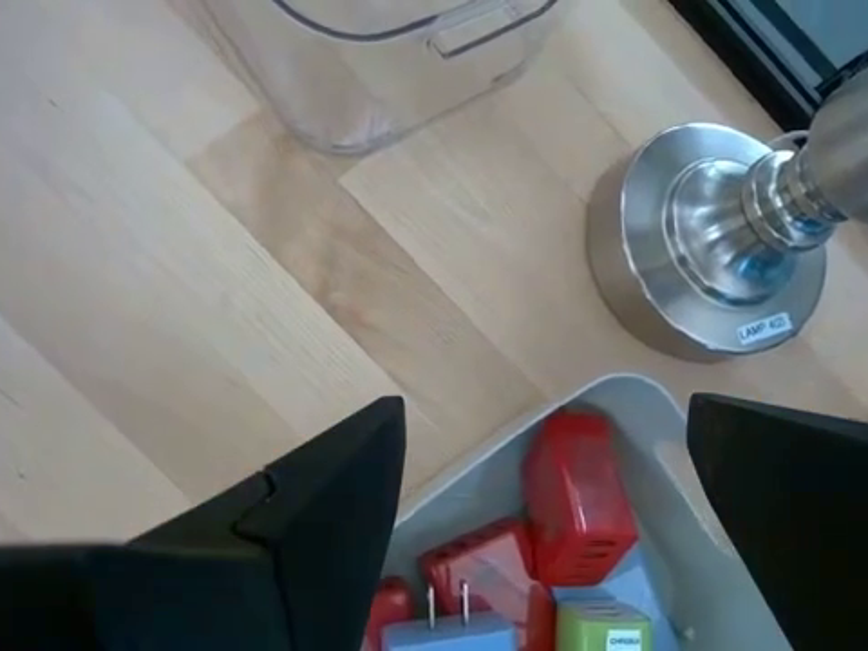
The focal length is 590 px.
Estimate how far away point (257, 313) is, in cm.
26.1
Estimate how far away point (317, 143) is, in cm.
28.5
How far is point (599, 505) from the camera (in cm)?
22.3
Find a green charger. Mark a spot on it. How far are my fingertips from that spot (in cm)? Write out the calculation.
Where the fingertips would meet: pixel (555, 421), depth ≈ 10.9 cm
Green charger: pixel (599, 624), depth ≈ 21.6 cm
Ahead = object depth − fingertip depth = 21.6 − 10.9 = 10.7 cm
Right of the fingertips ≈ 2.7 cm
Down from the fingertips ≈ 9.3 cm
Total distance = √(ahead² + right² + down²) = √(10.7² + 2.7² + 9.3²) = 14.4 cm
